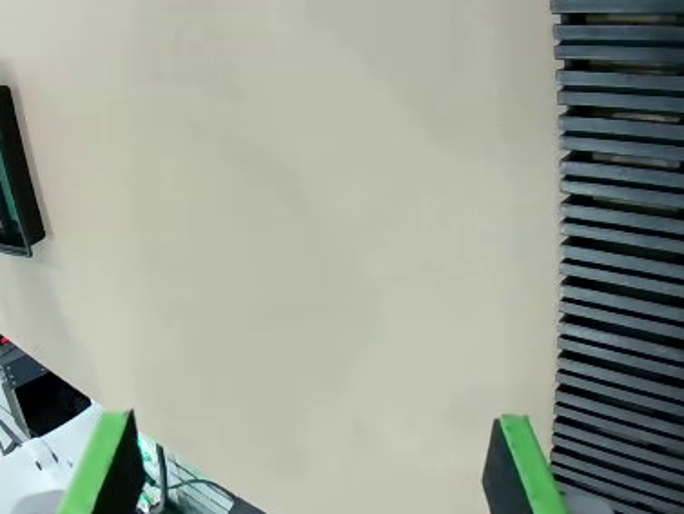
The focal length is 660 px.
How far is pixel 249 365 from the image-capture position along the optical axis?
443 mm

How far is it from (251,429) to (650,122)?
0.37 m

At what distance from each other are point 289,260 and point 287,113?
87 mm

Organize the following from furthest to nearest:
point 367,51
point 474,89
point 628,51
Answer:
point 367,51 → point 474,89 → point 628,51

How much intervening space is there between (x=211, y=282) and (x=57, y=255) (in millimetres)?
277

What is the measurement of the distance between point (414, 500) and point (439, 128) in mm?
225

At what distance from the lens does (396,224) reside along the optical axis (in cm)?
31.1

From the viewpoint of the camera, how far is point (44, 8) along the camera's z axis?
480 millimetres

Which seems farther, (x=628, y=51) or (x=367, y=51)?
(x=367, y=51)

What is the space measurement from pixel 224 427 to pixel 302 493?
3.45 inches

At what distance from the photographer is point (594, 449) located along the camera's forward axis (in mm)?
249

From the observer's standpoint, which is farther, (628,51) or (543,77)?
(543,77)

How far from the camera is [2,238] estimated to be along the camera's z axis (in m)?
0.70

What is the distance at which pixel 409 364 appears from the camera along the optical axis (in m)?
0.34

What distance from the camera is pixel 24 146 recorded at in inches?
23.40

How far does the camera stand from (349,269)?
34.4 centimetres

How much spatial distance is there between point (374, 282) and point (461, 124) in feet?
0.33

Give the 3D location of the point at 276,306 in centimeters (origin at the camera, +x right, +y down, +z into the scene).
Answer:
(-4.0, 3.0, 39.9)

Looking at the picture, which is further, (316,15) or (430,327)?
(430,327)

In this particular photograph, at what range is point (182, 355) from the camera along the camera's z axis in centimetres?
50.5

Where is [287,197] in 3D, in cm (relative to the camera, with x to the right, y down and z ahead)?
(-3.0, -3.3, 35.7)

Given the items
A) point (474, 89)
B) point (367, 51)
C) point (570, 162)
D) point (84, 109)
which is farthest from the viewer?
point (84, 109)

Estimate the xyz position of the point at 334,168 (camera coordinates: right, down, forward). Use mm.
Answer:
(-3, -45, 327)
